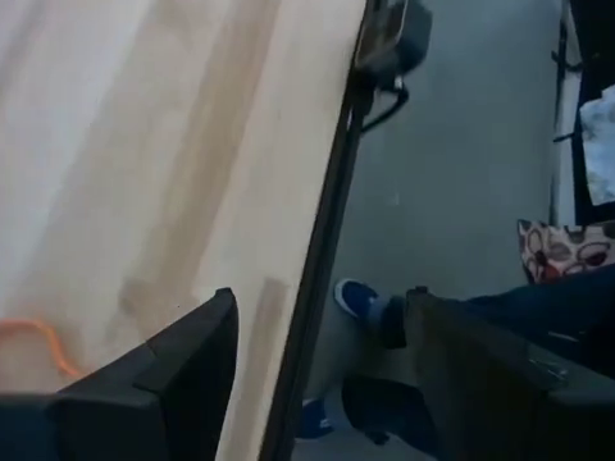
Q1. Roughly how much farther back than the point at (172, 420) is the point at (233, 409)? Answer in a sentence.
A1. How much farther the point at (233, 409) is than the point at (172, 420) from the camera: 6 inches.

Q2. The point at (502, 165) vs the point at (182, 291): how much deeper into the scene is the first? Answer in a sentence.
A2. Relative to the camera, the point at (502, 165) is deeper than the point at (182, 291) by 68 inches.

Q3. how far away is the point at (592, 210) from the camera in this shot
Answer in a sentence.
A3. Relative to the camera, the point at (592, 210) sits at a depth of 81 inches.

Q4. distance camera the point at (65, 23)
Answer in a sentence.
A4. The estimated depth of the point at (65, 23) from the camera is 8 inches.

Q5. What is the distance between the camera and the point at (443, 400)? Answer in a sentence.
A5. The point at (443, 400) has a depth from the camera of 3 inches.

